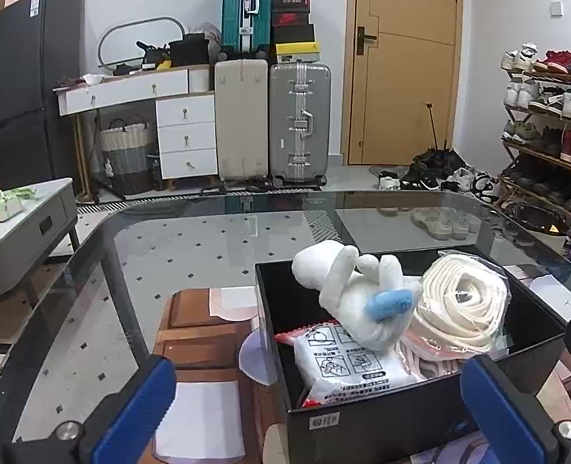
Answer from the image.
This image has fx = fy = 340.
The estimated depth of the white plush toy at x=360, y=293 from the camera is 17 centimeters.
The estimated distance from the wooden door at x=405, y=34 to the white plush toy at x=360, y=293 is 261 centimeters.
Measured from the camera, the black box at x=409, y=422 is 14 centimeters away.
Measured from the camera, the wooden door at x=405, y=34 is 212 centimeters away.
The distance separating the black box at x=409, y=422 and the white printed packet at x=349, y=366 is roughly 4 centimeters.
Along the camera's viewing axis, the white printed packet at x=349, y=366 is 15 centimeters out.
